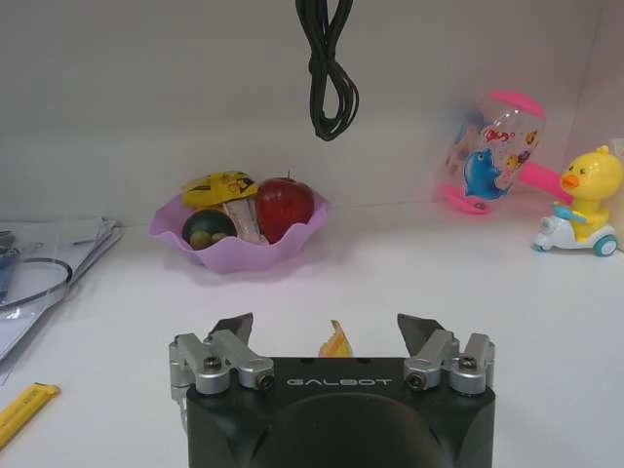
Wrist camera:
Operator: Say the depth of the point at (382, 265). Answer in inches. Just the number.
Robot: 17.5
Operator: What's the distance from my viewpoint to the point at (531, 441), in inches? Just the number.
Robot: 9.4
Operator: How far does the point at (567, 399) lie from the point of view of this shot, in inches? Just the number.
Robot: 10.5
